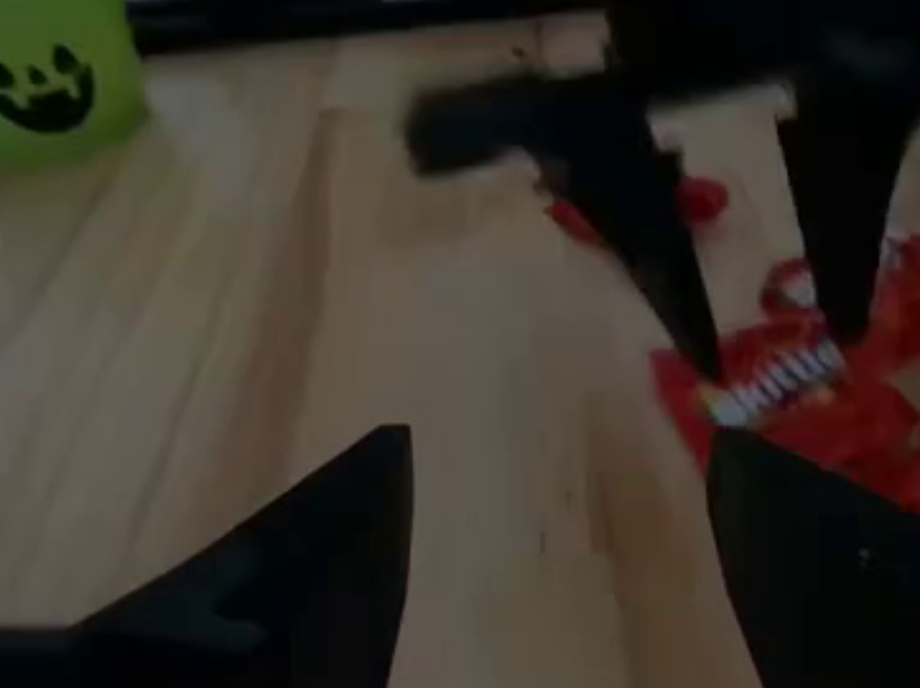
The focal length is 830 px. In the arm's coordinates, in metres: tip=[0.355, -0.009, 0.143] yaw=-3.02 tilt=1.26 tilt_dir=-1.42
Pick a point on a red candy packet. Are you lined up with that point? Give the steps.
Red candy packet: pixel (834, 416)
Spot straight below the gripper: below the picture
Error right in the picture ≈ 0.093 m
Error up in the picture ≈ 0.127 m
Picture right, in the arm's axes = (cos(yaw), sin(yaw)) = (cos(-3.02), sin(-3.02)) = (-0.993, -0.121)
Picture up, in the arm's axes = (-sin(yaw), cos(yaw)) = (0.121, -0.993)
Move = error right · picture right + error up · picture up = 0.093 · (-0.993, -0.121) + 0.127 · (0.121, -0.993) = (-0.077, -0.137) m
Target = tip + move = (0.355, -0.009) + (-0.077, -0.137) = (0.278, -0.146) m
Distance to move = √((-0.077)² + (-0.137)²) = 0.157 m
Lined up (within 0.02 m)? 0.157 ≥ 0.02, so no
